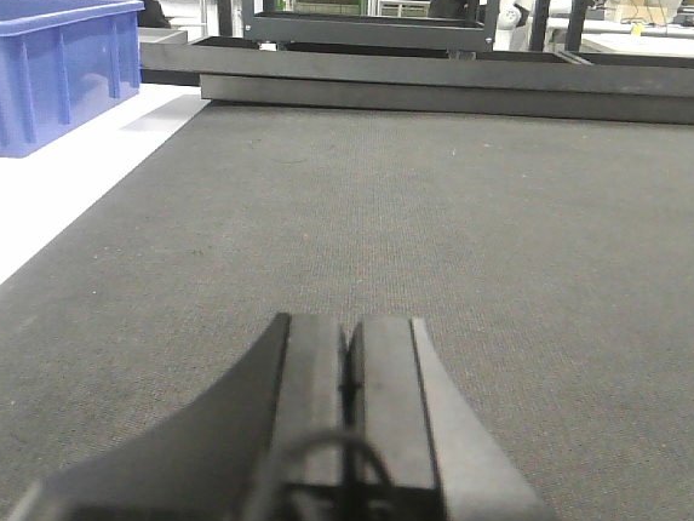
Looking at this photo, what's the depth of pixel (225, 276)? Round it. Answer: The camera is 17 inches from pixel (225, 276).
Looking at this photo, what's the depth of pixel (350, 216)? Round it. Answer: The camera is 22 inches from pixel (350, 216).
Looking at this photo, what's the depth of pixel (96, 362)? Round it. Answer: The camera is 14 inches from pixel (96, 362).
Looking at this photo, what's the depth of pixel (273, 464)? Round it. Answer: The camera is 3 inches from pixel (273, 464).
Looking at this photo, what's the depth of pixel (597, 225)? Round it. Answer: The camera is 22 inches from pixel (597, 225).
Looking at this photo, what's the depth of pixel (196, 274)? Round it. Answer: The camera is 18 inches from pixel (196, 274).
